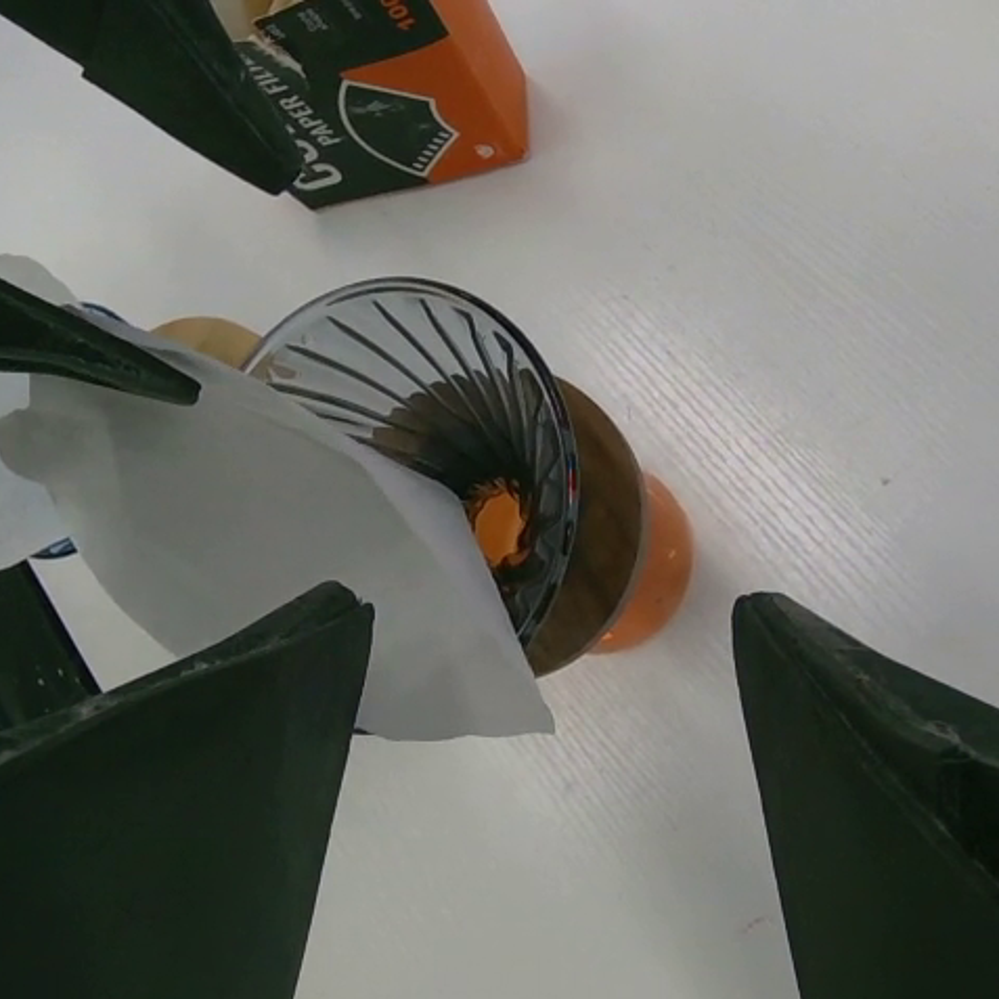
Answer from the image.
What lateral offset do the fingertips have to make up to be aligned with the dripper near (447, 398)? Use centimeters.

left by 3.2 centimeters

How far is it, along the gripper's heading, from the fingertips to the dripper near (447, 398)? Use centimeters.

9.7 centimeters

